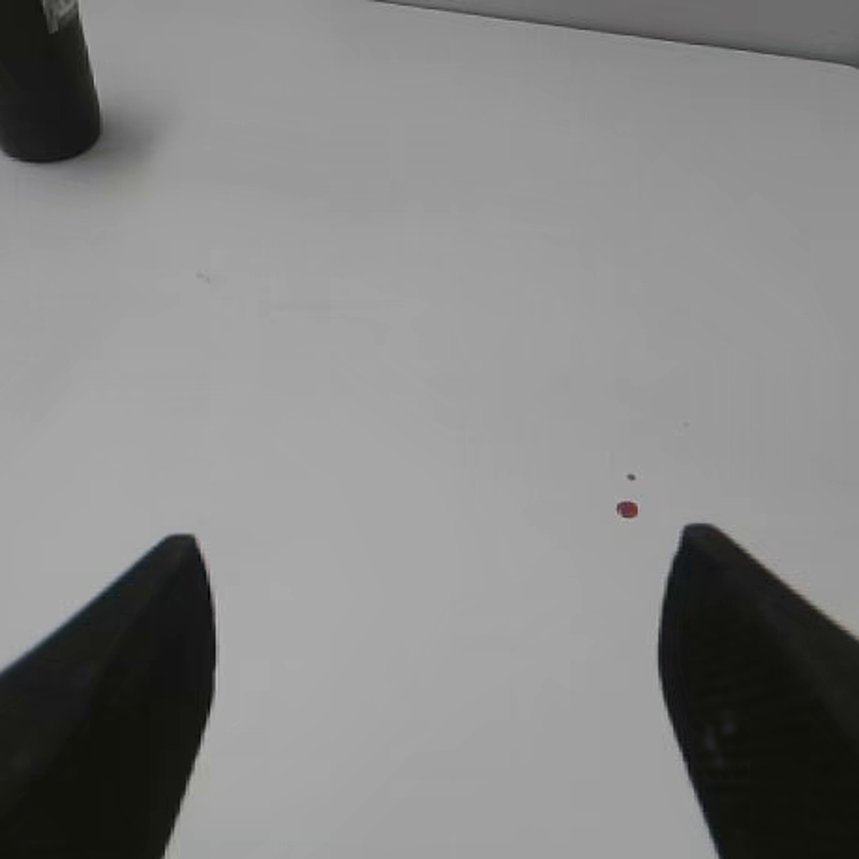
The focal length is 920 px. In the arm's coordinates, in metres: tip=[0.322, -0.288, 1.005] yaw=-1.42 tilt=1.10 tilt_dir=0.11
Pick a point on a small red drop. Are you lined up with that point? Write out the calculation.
Small red drop: at (625, 511)
Going straight down, the gripper lands: below the picture
Gap right in the picture ≈ 0.100 m
Gap up in the picture ≈ 0.158 m
Picture right, in the arm's axes = (cos(yaw), sin(yaw)) = (cos(-1.42), sin(-1.42)) = (0.150, -0.989)
Picture up, in the arm's axes = (-sin(yaw), cos(yaw)) = (0.989, 0.150)
Move = gap right · picture right + gap up · picture up = 0.100 · (0.150, -0.989) + 0.158 · (0.989, 0.150) = (0.171, -0.075) m
New position = tip + move = (0.322, -0.288) + (0.171, -0.075) = (0.493, -0.363) m
Distance to move = √(0.171² + (-0.075)²) = 0.187 m
Lined up (within 0.02 m)? 0.187 ≥ 0.02, so no
